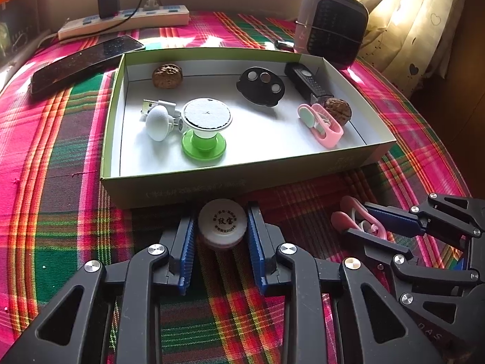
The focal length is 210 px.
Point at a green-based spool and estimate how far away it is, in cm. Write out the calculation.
Position in the image: (198, 148)
Edges: (181, 143), (225, 148)
Size in pixels = sqrt((225 - 181)^2 + (148 - 143)^2) = 44 px
Physical size: about 3.3 cm
Depth = focal length * physical size / size in pixels = 210 * 3.3 / 44 = 15.8 cm
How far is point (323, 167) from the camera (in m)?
0.15
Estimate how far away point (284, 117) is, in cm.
20.1
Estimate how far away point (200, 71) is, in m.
0.22
